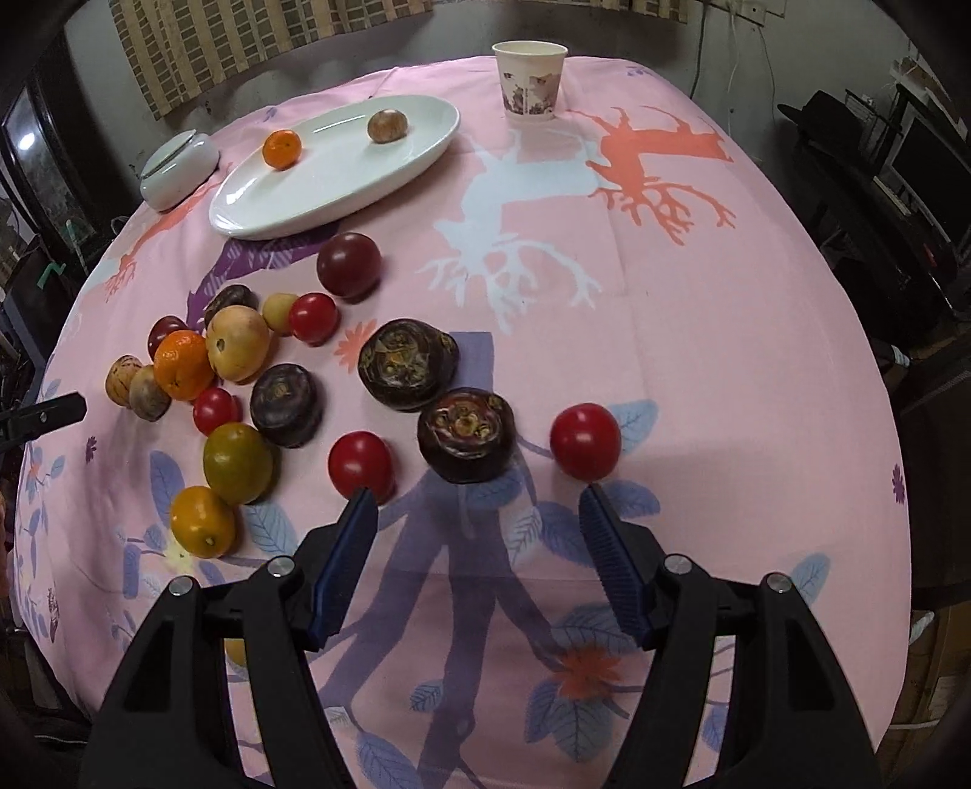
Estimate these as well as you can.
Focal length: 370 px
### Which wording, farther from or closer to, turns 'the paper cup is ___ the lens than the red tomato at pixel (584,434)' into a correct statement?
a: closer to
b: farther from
b

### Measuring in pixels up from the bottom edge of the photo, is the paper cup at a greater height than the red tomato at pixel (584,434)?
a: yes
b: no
a

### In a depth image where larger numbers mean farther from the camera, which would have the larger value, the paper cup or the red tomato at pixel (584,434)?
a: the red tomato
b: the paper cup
b

